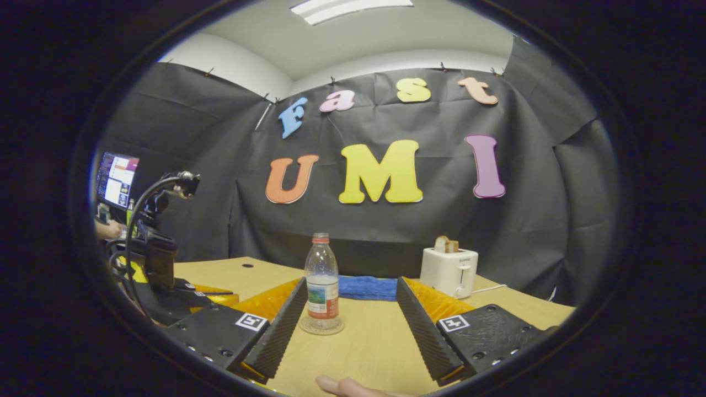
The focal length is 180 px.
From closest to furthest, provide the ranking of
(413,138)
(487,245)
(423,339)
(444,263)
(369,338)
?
(423,339)
(369,338)
(444,263)
(487,245)
(413,138)

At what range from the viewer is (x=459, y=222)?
0.58 metres

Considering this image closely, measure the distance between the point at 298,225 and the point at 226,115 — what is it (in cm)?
118.5

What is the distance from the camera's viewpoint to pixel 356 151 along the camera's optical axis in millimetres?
807

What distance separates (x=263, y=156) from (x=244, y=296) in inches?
41.66

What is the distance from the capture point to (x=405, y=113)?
74.0 centimetres

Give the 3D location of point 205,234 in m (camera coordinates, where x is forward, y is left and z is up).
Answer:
(0.807, 0.840, -0.123)

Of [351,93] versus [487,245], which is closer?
[487,245]

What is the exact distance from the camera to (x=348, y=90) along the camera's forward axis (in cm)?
93.8

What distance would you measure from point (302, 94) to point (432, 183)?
1306 millimetres

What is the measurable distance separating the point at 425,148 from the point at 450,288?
60.8 cm

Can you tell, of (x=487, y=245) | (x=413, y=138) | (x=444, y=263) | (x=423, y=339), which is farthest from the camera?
(x=413, y=138)

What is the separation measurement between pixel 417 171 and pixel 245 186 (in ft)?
3.31

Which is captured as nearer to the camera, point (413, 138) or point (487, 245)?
point (487, 245)

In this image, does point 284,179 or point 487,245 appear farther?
point 284,179

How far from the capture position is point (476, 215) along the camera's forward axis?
55.4 centimetres

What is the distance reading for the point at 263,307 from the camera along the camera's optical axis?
8.7 cm

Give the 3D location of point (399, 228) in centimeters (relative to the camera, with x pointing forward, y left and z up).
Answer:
(67.5, -19.2, -5.6)

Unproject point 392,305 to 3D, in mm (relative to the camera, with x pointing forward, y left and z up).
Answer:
(395, -108, -257)

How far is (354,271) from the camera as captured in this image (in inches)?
29.05

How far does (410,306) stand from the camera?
0.342 ft

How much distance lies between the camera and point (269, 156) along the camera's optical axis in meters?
1.07

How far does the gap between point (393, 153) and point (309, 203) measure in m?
0.47
